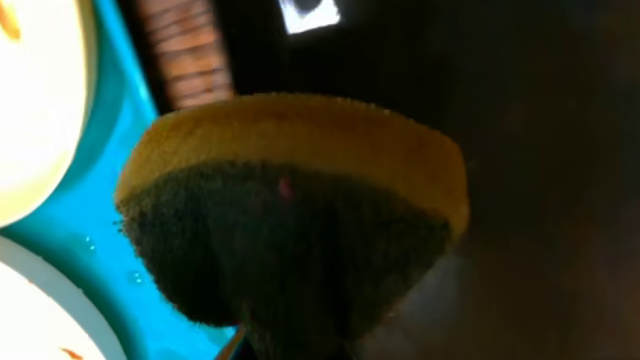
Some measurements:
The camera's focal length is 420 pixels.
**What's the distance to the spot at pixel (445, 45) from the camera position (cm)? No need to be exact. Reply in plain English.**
Looking through the camera, the spot at pixel (445, 45) is about 13cm away.

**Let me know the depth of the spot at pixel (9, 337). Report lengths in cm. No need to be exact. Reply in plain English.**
The photo places the spot at pixel (9, 337) at a depth of 22cm.

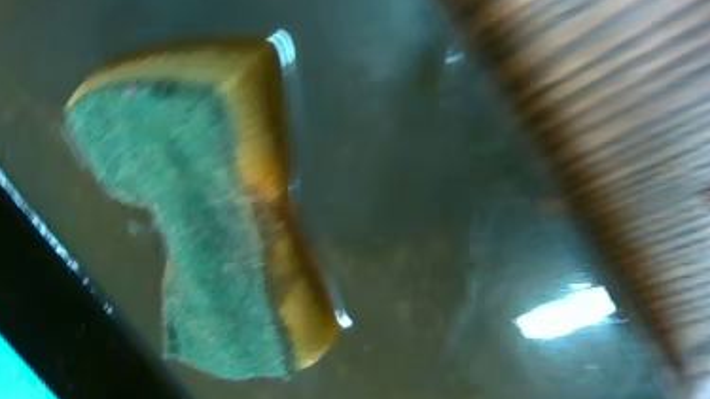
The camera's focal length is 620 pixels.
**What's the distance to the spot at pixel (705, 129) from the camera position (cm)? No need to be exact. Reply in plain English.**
Looking through the camera, the spot at pixel (705, 129) is about 14cm away.

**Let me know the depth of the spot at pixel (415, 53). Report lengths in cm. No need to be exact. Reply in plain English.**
The photo places the spot at pixel (415, 53) at a depth of 15cm.

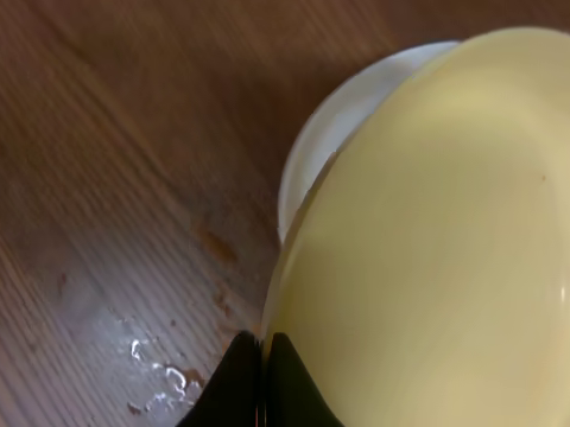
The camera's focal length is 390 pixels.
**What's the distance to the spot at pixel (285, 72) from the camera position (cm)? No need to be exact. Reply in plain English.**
Looking through the camera, the spot at pixel (285, 72) is about 24cm away.

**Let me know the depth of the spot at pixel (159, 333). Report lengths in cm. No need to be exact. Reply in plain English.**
The photo places the spot at pixel (159, 333) at a depth of 25cm.

